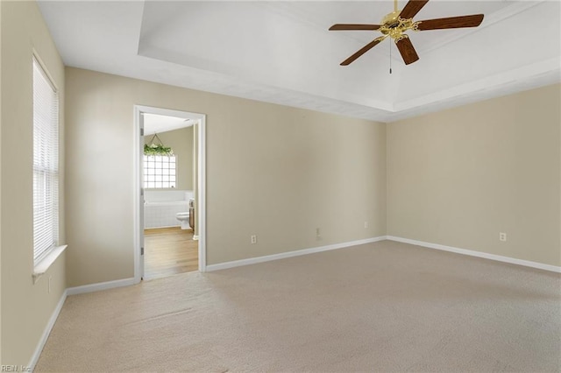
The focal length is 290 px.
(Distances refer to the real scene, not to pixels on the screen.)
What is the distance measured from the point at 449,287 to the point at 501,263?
1597mm

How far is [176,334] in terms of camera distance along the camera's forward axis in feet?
7.46

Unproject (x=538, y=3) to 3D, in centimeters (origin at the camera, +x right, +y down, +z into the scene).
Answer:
(282, -200, 314)

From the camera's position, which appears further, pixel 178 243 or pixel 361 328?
pixel 178 243

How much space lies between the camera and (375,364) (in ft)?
6.19

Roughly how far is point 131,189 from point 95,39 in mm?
1596

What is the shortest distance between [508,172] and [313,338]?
4006 mm

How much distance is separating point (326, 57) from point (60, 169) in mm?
3418

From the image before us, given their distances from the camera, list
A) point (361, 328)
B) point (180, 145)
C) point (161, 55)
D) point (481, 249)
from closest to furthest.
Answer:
point (361, 328)
point (161, 55)
point (481, 249)
point (180, 145)

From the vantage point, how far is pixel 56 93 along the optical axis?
270cm

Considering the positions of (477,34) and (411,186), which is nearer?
(477,34)

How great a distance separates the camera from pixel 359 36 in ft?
12.7

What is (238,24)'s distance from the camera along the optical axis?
10.5ft

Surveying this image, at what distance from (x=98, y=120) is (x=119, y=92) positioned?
0.41m

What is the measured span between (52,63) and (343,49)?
331 centimetres

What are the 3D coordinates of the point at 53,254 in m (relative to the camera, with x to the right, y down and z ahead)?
(-1.96, 0.59, 2.48)

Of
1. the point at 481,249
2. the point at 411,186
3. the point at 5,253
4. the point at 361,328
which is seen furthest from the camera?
the point at 411,186

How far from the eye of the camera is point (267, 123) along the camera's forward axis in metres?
4.48

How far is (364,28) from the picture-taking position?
2434 mm

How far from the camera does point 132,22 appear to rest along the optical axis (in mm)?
2316

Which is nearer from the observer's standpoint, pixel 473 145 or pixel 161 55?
pixel 161 55

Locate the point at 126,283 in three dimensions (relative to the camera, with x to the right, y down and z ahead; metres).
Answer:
(-1.80, 1.13, 3.36)

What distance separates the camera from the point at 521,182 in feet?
13.6
